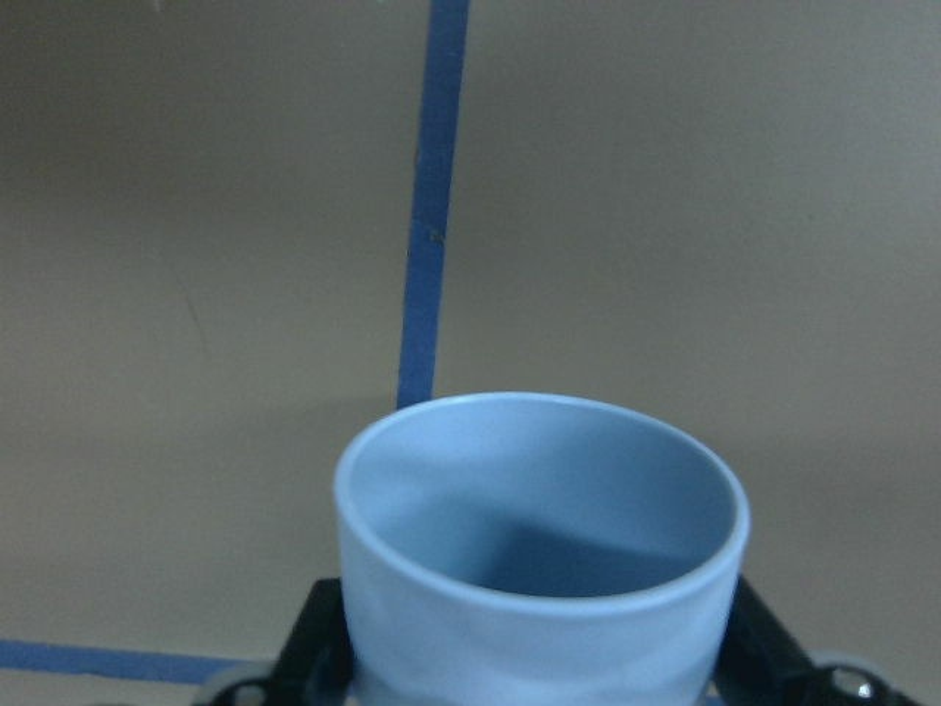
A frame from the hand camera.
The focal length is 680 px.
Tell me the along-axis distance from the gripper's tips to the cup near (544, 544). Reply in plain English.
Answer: The fingertips would draw even with the cup near (544, 544) after a forward move of 1.1 cm.
